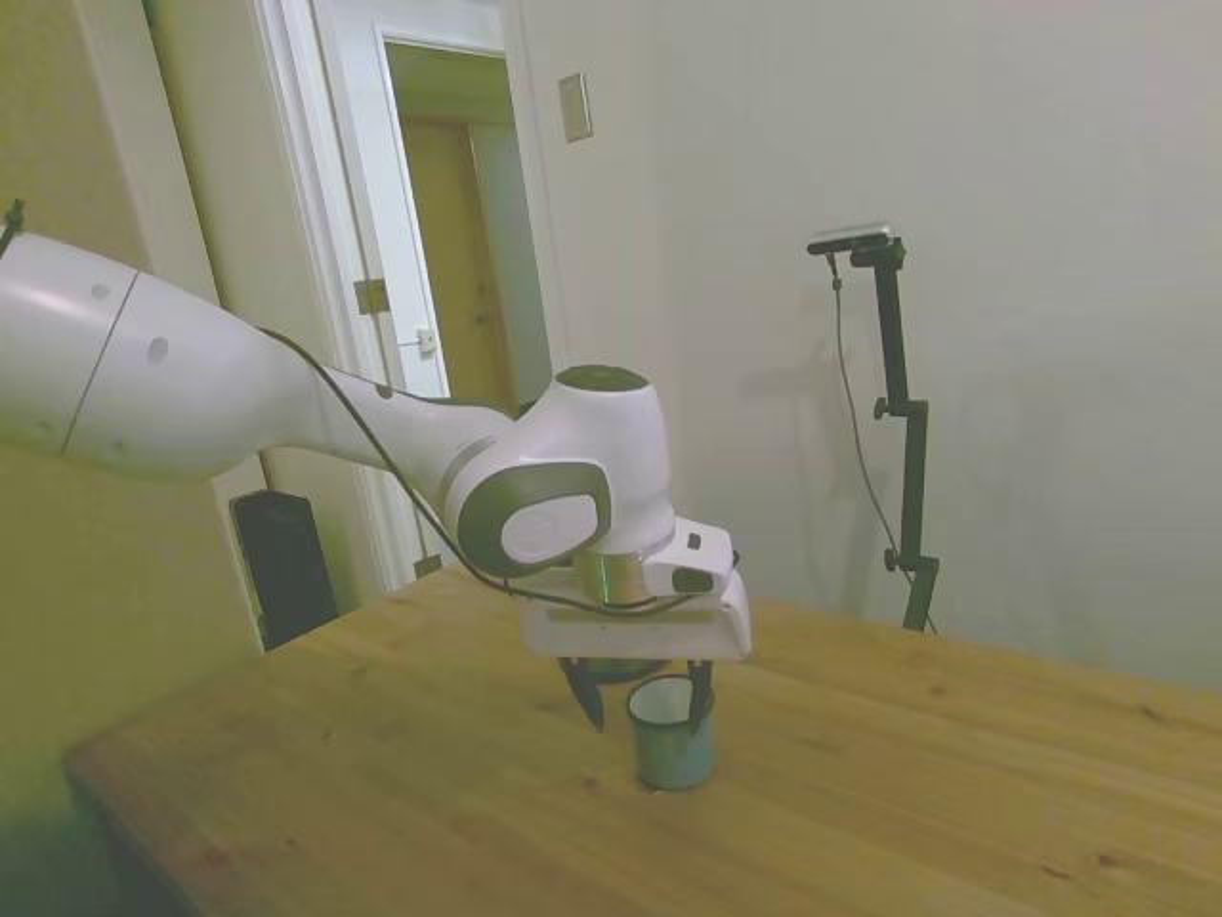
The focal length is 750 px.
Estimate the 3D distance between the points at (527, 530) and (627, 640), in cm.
18.1
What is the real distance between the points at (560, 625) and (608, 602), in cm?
5.8
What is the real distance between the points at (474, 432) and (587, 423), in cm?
9.2
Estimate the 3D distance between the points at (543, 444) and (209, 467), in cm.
20.3
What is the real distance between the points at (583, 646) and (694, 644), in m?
0.096
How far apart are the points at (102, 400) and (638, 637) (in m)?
0.419
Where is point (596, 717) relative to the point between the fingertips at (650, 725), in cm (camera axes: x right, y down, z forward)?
-4.9, -0.9, -0.7
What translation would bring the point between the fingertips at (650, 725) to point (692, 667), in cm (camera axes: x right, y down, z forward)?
3.3, -6.8, -5.2
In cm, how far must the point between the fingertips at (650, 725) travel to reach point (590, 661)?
9.3
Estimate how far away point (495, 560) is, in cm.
51.0
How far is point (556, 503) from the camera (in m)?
0.506
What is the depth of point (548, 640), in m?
0.651
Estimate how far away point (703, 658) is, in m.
0.637
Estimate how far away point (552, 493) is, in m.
0.501
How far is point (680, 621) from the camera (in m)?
0.617
